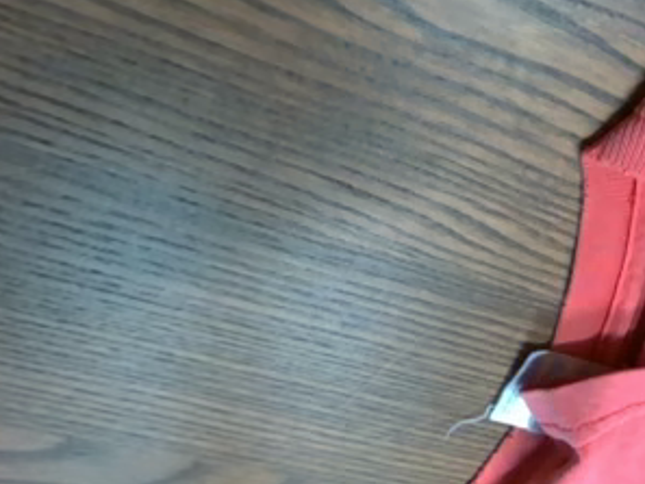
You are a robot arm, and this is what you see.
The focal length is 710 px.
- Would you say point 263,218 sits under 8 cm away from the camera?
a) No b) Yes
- a
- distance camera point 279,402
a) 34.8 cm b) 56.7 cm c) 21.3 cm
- c
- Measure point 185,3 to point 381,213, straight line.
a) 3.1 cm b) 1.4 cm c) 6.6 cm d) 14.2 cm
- c
